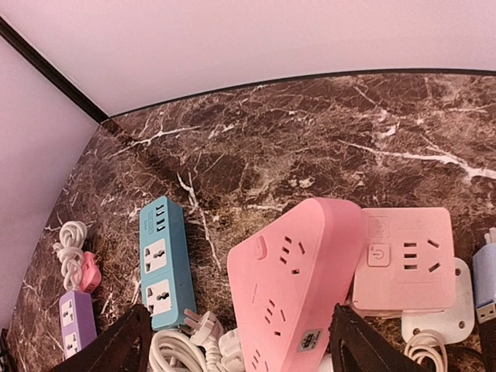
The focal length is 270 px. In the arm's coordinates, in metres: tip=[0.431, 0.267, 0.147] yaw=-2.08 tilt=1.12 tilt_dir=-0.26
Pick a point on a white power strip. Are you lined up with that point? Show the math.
White power strip: at (453, 323)
Where the gripper would land, going straight down: (285, 329)
Offset right in the picture: about 0.108 m
Offset up in the picture: about -0.017 m (measured in the arm's xy plane; from this camera angle, the point appears above the landing spot)
Picture right, in the arm's axes = (cos(yaw), sin(yaw)) = (cos(-2.08), sin(-2.08)) = (-0.487, -0.873)
Picture up, in the arm's axes = (-sin(yaw), cos(yaw)) = (0.873, -0.487)
Move = offset right * picture right + offset up * picture up = 0.108 * (-0.487, -0.873) + (-0.017) * (0.873, -0.487) = (-0.067, -0.086) m
Goal = tip + move = (0.431, 0.267) + (-0.067, -0.086) = (0.364, 0.181) m
Length of the move = sqrt((-0.067)^2 + (-0.086)^2) = 0.109 m
Lined up (within 0.02 m)? 0.109 >= 0.02, so no
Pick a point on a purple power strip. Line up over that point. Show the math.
Purple power strip: at (74, 304)
Where the gripper would land, going straight down: (285, 329)
Offset right in the picture: about -0.306 m
Offset up in the picture: about 0.024 m
Picture right, in the arm's axes = (cos(yaw), sin(yaw)) = (cos(-2.08), sin(-2.08)) = (-0.487, -0.873)
Picture up, in the arm's axes = (-sin(yaw), cos(yaw)) = (0.873, -0.487)
Move = offset right * picture right + offset up * picture up = -0.306 * (-0.487, -0.873) + 0.024 * (0.873, -0.487) = (0.170, 0.255) m
Goal = tip + move = (0.431, 0.267) + (0.170, 0.255) = (0.601, 0.522) m
Length of the move = sqrt(0.170^2 + 0.255^2) = 0.306 m
Lined up to begin with (within 0.02 m)? 0.306 >= 0.02, so no
